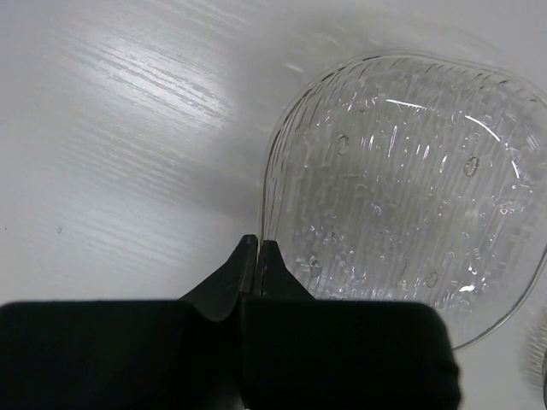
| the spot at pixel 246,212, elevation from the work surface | 0.000 m |
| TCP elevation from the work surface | 0.018 m |
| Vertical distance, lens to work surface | 0.154 m |
